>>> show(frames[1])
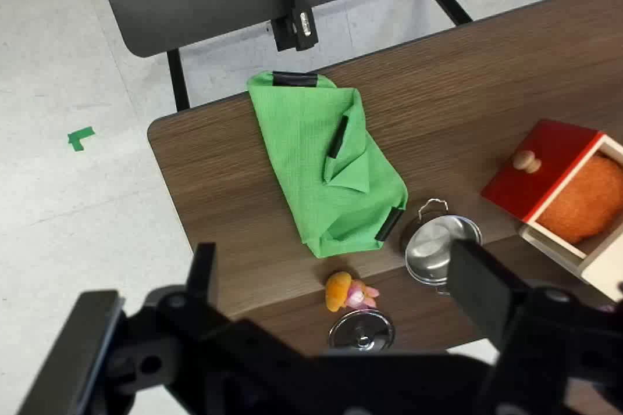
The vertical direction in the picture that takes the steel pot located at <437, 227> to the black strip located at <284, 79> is up.
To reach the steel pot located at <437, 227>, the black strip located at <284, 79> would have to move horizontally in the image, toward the right.
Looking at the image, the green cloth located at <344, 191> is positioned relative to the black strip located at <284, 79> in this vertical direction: down.
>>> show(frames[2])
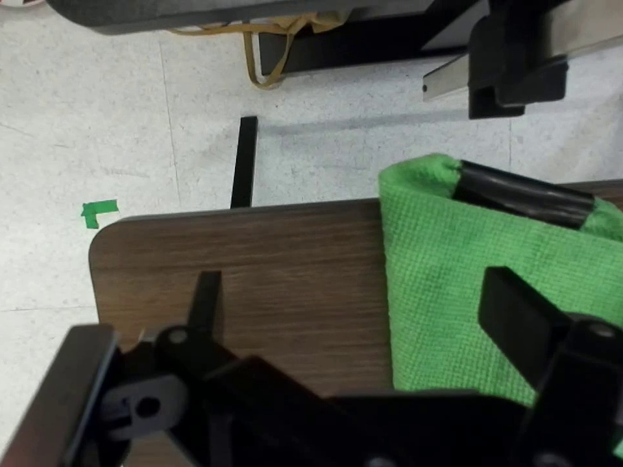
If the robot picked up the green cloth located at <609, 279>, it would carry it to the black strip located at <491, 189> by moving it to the left in the frame.
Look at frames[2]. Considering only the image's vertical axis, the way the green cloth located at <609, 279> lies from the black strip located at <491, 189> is down.
